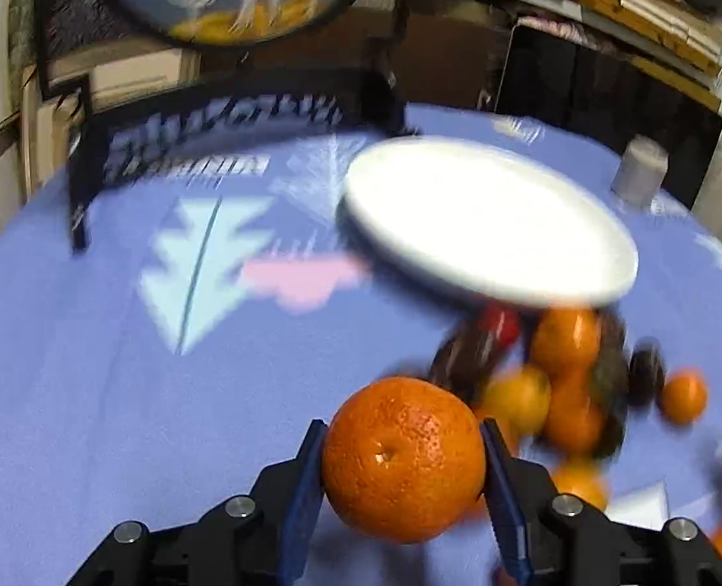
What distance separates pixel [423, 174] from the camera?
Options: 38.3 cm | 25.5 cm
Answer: 38.3 cm
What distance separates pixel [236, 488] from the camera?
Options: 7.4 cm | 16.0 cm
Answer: 16.0 cm
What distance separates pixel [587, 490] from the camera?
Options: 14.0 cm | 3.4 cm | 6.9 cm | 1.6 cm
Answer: 14.0 cm
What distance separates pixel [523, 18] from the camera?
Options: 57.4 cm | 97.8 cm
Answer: 97.8 cm
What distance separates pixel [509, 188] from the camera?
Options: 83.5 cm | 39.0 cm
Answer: 39.0 cm
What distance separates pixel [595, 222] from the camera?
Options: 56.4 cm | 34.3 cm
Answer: 34.3 cm
